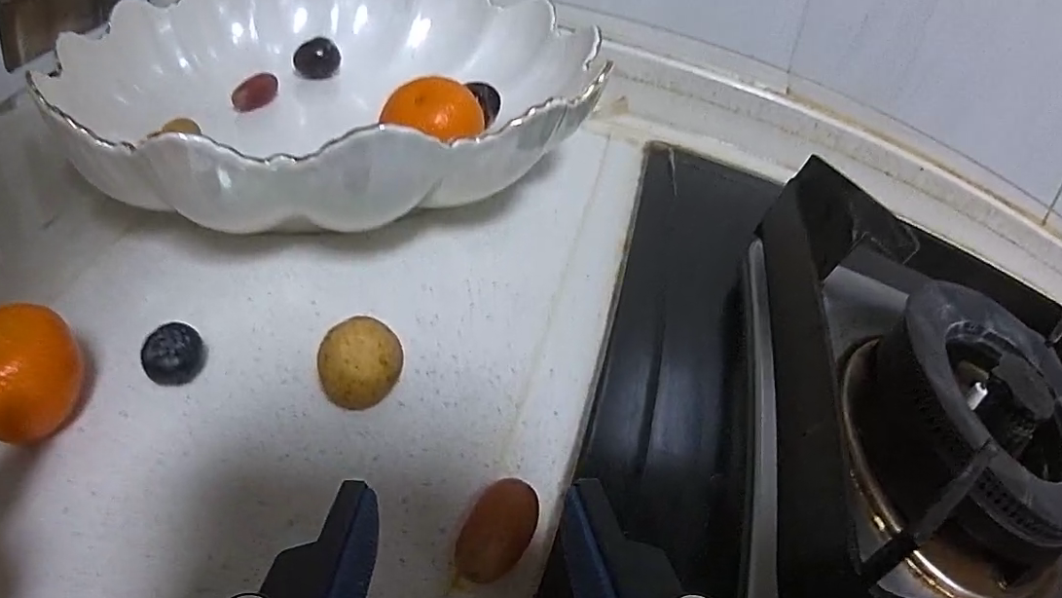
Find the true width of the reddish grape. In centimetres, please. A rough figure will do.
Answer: 2 cm
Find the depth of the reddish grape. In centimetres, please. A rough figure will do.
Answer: 14 cm
